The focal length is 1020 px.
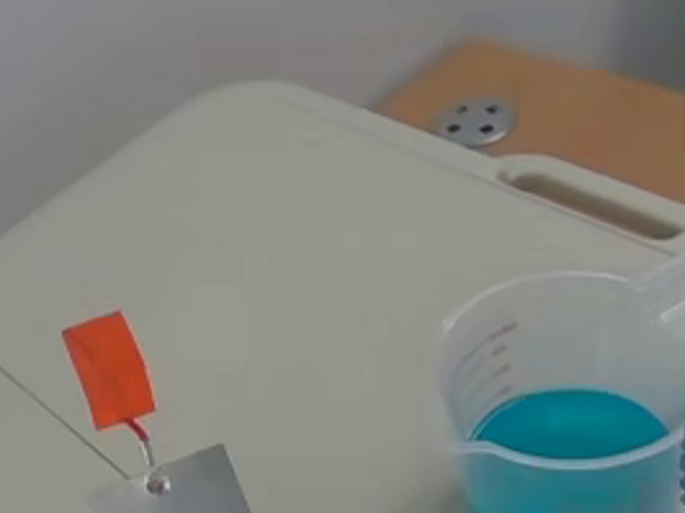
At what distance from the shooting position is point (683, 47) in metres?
1.554

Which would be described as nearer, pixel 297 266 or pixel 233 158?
pixel 297 266

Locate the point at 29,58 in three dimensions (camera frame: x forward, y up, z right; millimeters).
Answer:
(750, 148, -233)

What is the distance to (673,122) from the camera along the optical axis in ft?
3.176

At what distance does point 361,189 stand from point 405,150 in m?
0.040

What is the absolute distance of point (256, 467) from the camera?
1.468 ft

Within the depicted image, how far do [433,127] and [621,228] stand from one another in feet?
1.606

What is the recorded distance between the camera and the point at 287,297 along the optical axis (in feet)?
1.738

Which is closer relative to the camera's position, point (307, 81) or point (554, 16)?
point (307, 81)

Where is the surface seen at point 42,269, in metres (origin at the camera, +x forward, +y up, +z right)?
(0.584, -0.007, -0.177)

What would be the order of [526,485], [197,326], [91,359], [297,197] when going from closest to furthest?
[91,359], [526,485], [197,326], [297,197]

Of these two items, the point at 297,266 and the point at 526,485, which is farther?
the point at 297,266

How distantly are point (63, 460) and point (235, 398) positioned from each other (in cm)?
8.8

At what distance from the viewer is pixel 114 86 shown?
0.818 m

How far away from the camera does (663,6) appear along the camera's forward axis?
4.797ft

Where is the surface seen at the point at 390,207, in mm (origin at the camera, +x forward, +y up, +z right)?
(571, 26, 25)

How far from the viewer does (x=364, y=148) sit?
0.618 metres

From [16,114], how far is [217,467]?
53.7 cm

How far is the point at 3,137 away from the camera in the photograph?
0.755 metres

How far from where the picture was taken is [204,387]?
19.27 inches

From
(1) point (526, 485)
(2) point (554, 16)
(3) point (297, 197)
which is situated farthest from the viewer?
(2) point (554, 16)

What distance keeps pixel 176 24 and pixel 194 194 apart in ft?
0.913

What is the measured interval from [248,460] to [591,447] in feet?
0.482
